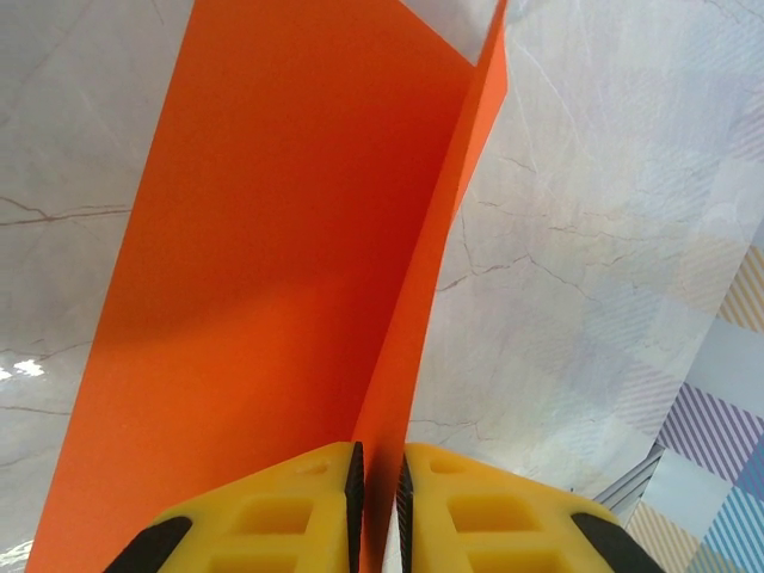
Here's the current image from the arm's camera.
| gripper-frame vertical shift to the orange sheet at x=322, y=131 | 6 centimetres up. |
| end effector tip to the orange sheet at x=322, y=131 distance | 8 centimetres. |
